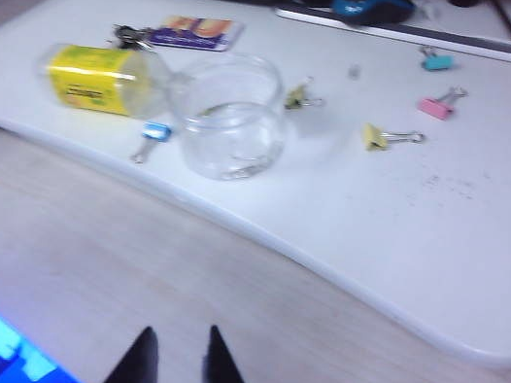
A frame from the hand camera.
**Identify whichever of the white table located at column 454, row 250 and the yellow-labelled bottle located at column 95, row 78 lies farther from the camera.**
The yellow-labelled bottle is the farther one.

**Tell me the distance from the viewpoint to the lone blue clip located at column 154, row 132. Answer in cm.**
About 43.2 cm from the camera.

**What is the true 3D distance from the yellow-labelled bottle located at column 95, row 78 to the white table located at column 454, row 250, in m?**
The distance is about 0.345 m.

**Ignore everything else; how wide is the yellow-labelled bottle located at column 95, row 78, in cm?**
6.8 cm, roughly.

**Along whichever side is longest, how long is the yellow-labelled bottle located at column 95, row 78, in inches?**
It's about 4.9 in long.

